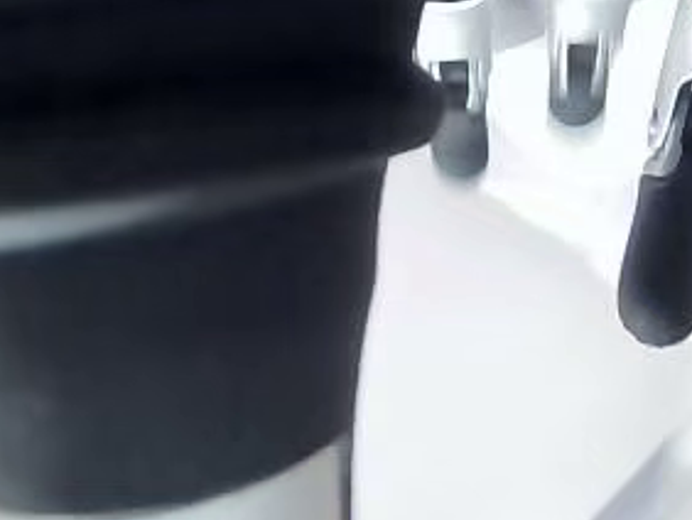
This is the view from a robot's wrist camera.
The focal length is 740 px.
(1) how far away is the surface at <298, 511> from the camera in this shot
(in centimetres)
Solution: 6.7 cm.
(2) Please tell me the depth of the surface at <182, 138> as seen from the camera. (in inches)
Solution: 2.1 in.
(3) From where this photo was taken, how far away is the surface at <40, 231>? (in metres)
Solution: 0.054 m.
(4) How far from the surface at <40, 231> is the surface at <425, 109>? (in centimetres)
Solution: 3.1 cm.
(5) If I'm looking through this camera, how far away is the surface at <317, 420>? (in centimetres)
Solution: 6.6 cm.
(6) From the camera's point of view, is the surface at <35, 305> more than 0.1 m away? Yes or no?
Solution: No.
